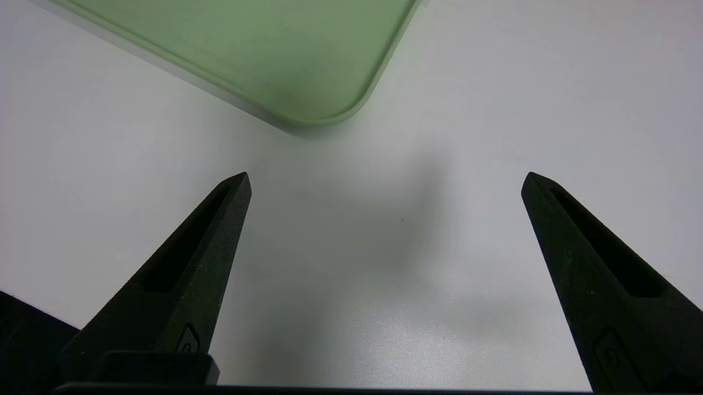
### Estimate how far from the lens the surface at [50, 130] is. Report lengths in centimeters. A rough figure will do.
around 19 cm

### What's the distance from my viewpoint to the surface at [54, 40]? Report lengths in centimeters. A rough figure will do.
around 20 cm

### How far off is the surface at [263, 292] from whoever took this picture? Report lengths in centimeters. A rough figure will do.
around 19 cm

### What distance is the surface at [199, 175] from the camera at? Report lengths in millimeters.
around 194 mm

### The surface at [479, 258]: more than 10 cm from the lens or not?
yes

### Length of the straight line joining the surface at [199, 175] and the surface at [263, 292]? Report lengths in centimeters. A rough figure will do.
around 7 cm

